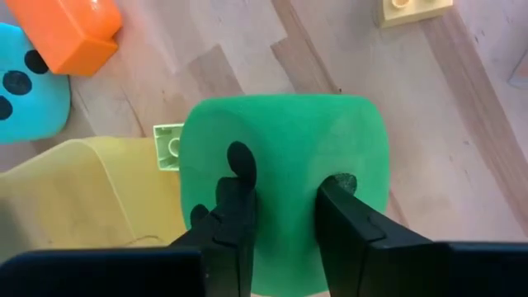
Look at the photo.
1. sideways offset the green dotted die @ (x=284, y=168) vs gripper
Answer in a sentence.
To be in line with the green dotted die @ (x=284, y=168), the fingertips should slide 0.3 cm to the left.
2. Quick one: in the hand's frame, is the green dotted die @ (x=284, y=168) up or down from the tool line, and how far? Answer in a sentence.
Aligning the fingers with the green dotted die @ (x=284, y=168), as seen in the wrist camera, takes a vertical move of 1.8 cm up.
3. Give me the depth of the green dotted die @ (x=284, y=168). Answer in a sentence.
The camera's distance to the green dotted die @ (x=284, y=168) comes out to 8.8 cm.
